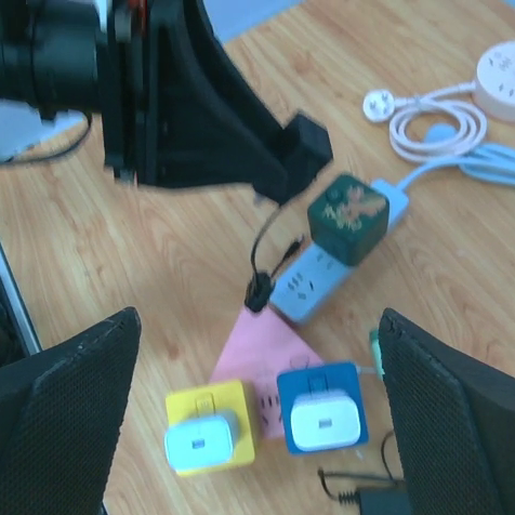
Operator: Of the right or left border of the picture, which does the dark green cube adapter sit nearer to?
Robot: Right.
Operator: In the camera's view, shifting the gripper which way, right or left, would widen the sideways gap to the dark green cube adapter?
Robot: Left.
